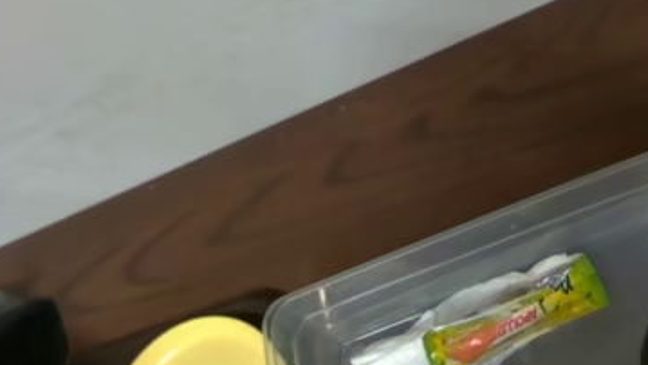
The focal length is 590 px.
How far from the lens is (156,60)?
1.806 ft

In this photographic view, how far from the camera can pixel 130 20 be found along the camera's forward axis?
509mm

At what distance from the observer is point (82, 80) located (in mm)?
555

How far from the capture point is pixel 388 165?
0.570 meters

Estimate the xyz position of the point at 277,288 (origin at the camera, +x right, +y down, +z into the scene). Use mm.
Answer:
(-43, 97, 557)

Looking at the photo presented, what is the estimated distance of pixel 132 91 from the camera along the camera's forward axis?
577 millimetres

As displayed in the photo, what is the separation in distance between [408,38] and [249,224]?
24.9 centimetres

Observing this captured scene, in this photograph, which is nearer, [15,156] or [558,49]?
[558,49]

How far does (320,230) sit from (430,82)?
188 mm

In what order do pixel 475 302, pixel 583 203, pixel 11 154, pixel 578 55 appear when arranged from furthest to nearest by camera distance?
pixel 11 154 → pixel 578 55 → pixel 475 302 → pixel 583 203

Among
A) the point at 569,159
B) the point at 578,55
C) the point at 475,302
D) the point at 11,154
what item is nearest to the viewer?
the point at 475,302

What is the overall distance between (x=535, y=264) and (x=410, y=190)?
0.463 feet

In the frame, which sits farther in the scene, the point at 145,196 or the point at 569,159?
the point at 145,196

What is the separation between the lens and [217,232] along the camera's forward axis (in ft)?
2.025

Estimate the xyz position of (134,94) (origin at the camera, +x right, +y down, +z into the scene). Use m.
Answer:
(-0.187, -0.087, 0.582)

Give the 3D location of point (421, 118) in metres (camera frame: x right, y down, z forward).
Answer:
(0.097, -0.064, 0.579)

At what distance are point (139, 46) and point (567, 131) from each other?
393mm

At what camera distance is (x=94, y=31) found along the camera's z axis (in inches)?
20.16

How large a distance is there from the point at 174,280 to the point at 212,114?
6.90 inches

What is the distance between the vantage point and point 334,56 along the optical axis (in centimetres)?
58.9

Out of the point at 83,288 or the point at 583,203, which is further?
the point at 83,288

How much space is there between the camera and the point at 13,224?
71.5 centimetres

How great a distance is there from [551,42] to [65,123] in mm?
491
